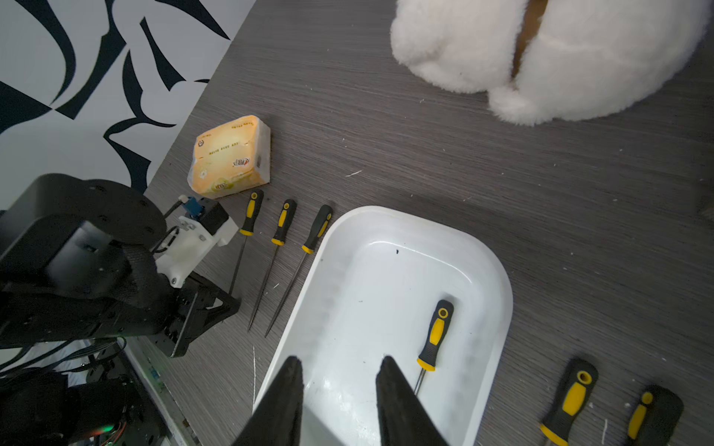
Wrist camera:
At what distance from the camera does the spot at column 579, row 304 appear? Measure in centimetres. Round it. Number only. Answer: 21
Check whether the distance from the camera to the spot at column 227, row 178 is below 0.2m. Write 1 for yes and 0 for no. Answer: 0
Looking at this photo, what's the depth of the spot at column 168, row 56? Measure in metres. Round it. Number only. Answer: 0.53
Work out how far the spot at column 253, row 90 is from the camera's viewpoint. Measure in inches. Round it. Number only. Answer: 19
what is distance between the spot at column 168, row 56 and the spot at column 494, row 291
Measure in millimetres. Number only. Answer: 700
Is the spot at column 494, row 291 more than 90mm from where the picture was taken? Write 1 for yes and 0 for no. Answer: 1
